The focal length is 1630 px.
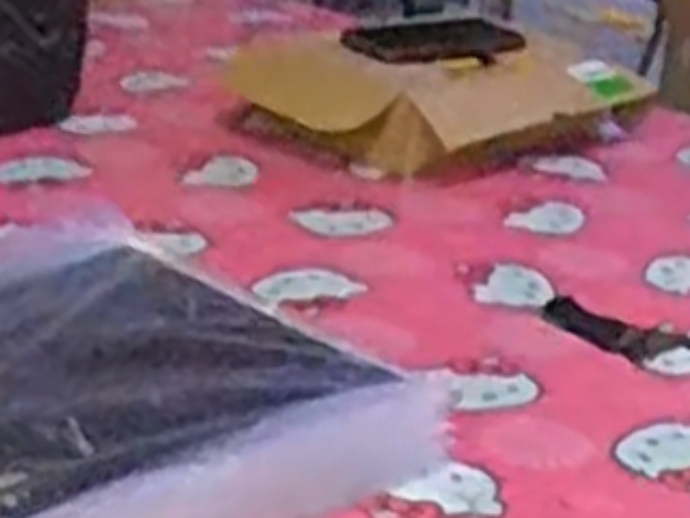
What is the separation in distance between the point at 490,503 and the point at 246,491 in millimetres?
152

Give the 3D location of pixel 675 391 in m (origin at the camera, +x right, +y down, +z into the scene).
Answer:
(0.214, 0.086, 1.043)

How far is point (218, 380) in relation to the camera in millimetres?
890

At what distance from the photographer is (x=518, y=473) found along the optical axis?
3.028 ft

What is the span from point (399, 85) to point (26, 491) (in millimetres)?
697

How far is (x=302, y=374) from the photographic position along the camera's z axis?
90.3 centimetres

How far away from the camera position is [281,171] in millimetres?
1395

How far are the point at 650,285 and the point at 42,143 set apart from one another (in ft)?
1.770

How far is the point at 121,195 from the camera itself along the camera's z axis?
1.387m

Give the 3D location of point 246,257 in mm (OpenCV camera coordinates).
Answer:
(-75, -1, 1275)

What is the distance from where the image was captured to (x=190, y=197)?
137.6cm

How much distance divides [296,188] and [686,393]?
0.448 meters

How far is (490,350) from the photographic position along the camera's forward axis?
1.079 m

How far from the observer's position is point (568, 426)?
987 mm

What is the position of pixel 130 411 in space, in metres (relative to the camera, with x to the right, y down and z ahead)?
(-0.111, 0.079, 0.863)

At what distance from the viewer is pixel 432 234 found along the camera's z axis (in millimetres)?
1263

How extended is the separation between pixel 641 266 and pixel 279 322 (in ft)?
1.112
